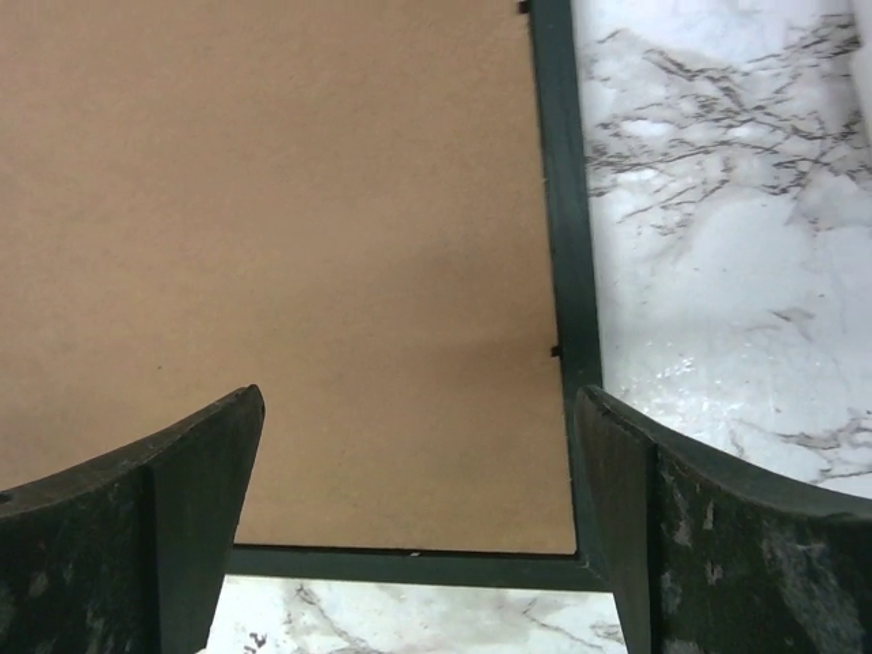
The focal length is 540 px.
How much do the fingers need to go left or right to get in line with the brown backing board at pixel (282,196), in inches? Left by 2.5 in.
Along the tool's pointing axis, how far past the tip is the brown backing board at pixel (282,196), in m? 0.117 m.
